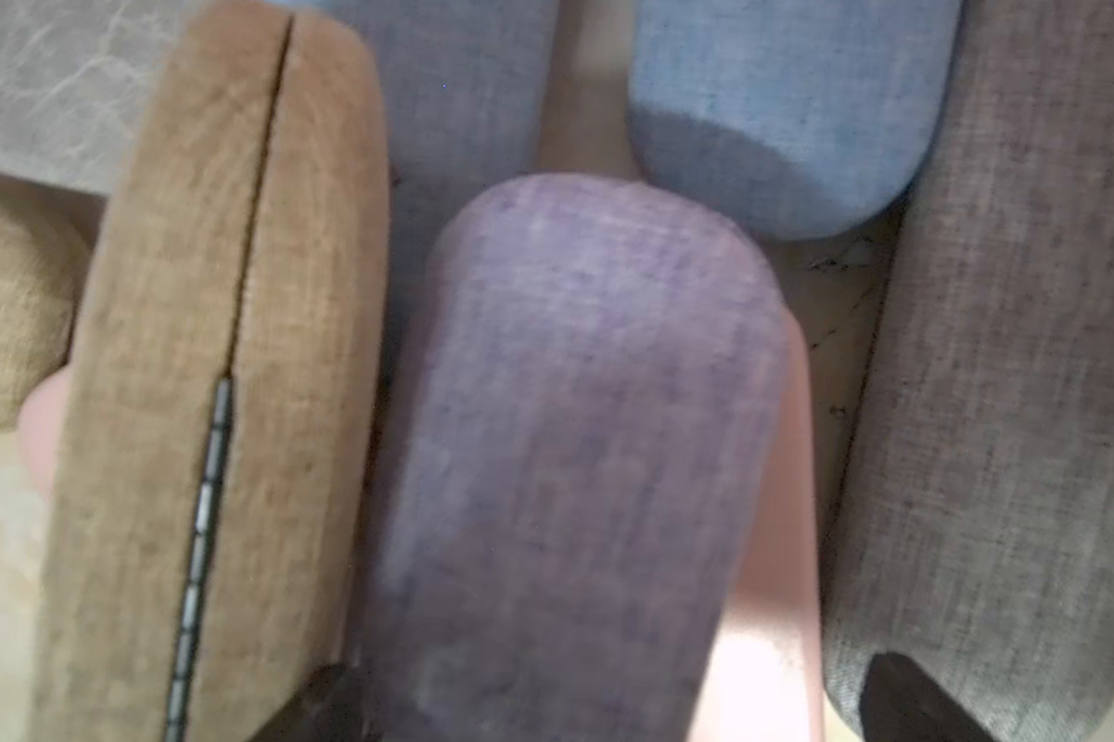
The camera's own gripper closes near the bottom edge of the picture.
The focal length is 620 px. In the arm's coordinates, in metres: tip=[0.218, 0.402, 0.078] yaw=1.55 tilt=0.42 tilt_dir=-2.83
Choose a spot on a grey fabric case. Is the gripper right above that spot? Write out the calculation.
Grey fabric case: pixel (1081, 231)
Going straight down, the gripper lands at: (607, 717)
Gap right in the picture ≈ 0.079 m
Gap up in the picture ≈ 0.072 m
Picture right, in the arm's axes = (cos(yaw), sin(yaw)) = (cos(1.55), sin(1.55)) = (0.021, 1.000)
Picture up, in the arm's axes = (-sin(yaw), cos(yaw)) = (-1.000, 0.021)
Move = gap right × picture right + gap up × picture up = 0.079 × (0.021, 1.000) + 0.072 × (-1.000, 0.021) = (-0.070, 0.081) m
New position = tip + move = (0.218, 0.402) + (-0.070, 0.081) = (0.148, 0.483) m
Distance to move = √((-0.070)² + 0.081²) = 0.107 m
Lined up (within 0.02 m)? 0.107 ≥ 0.02, so no
